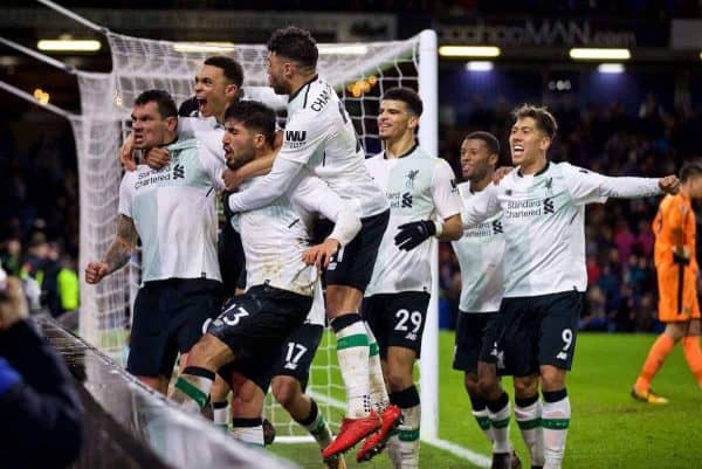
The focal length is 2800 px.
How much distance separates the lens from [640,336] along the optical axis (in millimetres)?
46781

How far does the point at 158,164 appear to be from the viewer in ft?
45.7

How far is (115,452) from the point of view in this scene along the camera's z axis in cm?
773

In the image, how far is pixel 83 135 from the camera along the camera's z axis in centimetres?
2958

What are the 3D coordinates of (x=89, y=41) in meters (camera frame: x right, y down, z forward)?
(-5.15, -3.80, 55.16)

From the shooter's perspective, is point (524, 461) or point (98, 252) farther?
point (98, 252)

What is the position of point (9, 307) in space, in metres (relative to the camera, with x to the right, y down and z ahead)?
(-0.71, 0.15, 5.80)

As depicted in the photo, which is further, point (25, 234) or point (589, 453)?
point (25, 234)

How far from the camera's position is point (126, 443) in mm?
7379

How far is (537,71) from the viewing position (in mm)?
71125

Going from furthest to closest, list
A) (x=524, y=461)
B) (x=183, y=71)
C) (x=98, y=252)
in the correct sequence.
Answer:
(x=98, y=252)
(x=183, y=71)
(x=524, y=461)

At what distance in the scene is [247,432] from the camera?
1313cm

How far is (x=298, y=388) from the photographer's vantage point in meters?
14.2

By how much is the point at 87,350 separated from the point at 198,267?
2095 millimetres

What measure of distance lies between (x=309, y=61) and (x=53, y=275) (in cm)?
2748

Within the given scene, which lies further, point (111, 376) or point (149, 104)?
point (149, 104)

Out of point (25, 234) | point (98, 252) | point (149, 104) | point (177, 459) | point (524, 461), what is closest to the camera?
point (177, 459)

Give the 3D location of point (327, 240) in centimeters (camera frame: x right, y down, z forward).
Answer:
(-10, 3, 1211)

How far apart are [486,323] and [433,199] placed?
171 cm

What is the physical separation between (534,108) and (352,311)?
3.13m

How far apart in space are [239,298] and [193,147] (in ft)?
5.98

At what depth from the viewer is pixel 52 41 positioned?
179 feet

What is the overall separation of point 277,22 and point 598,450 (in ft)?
132
